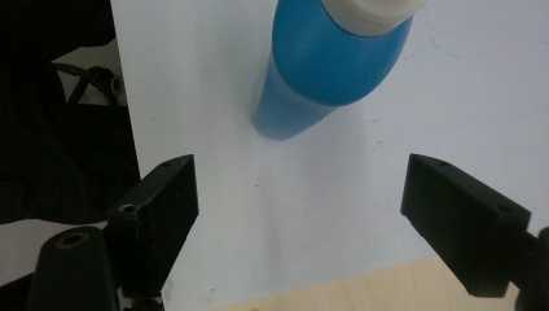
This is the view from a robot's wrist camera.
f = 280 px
how far is the point at (330, 80) from the bottle at (330, 66) in real life
Report lengths in cm. Format: JSON
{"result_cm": 0.5}
how far is the point at (180, 104) from the point at (291, 294) in real life
Report lengths in cm. Format: JSON
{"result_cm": 20.3}
how far is the point at (29, 106) from the point at (307, 170) in real life
Report lengths in cm. Format: JSON
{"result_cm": 35.0}
how far is the point at (367, 33) from the point at (474, 231) in real life
Report lengths in cm. Format: JSON
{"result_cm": 6.5}
